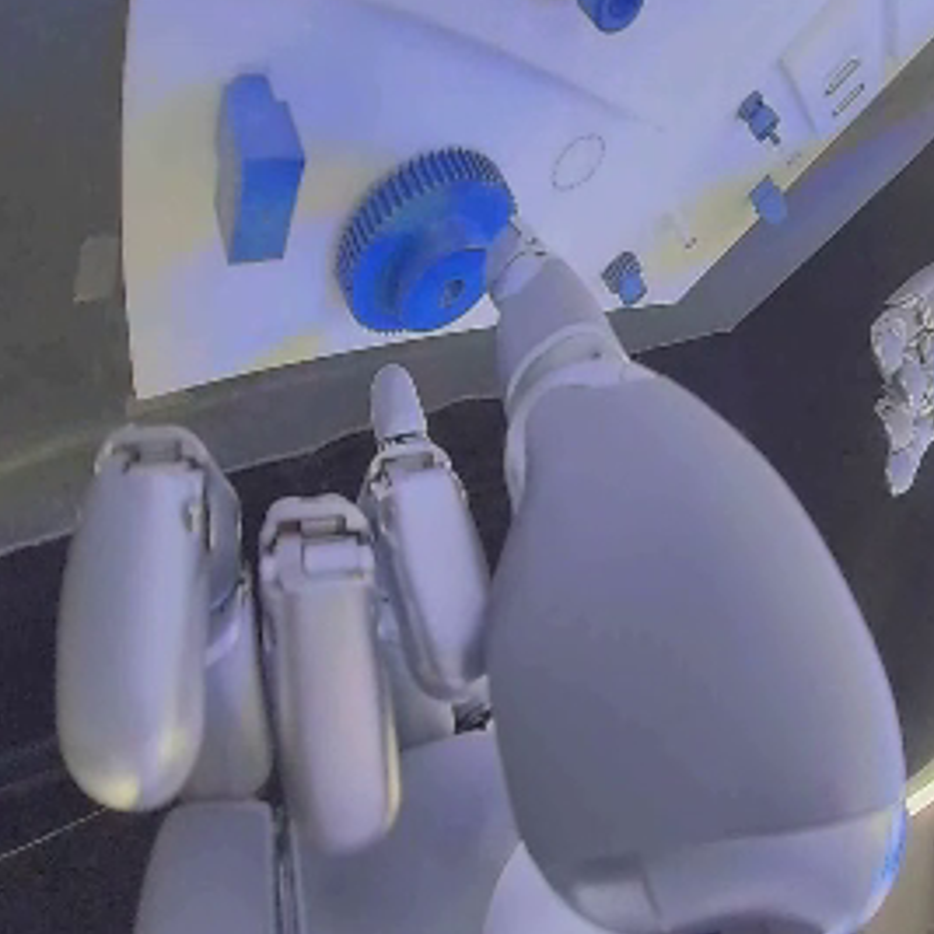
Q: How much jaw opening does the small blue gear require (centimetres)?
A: 5.3 centimetres
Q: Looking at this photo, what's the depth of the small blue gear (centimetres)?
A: 12.5 centimetres
